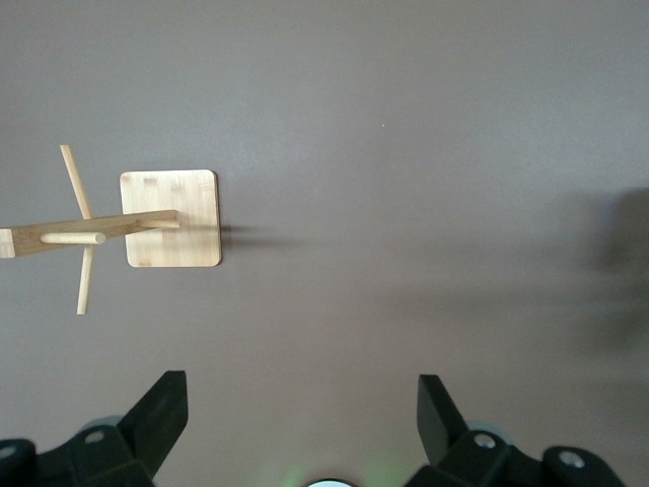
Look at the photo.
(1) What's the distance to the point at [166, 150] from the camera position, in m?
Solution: 0.646 meters
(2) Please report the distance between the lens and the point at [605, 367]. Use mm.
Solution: 661 millimeters
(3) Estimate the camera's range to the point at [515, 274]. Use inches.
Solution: 25.5 inches
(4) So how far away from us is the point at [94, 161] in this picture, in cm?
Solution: 65.4 centimeters
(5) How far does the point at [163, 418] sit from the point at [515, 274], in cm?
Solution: 63.2 centimeters
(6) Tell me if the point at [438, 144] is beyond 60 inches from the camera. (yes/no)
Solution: no
